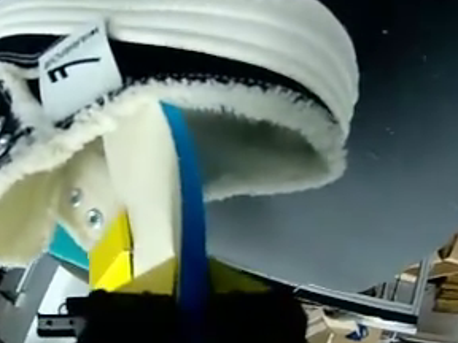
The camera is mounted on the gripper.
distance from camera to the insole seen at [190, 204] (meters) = 0.096
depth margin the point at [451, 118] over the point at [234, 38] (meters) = 0.028
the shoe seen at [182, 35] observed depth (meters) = 0.107
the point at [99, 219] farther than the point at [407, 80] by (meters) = 0.051
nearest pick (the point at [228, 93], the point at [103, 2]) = point at [228, 93]
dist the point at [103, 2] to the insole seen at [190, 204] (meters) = 0.094
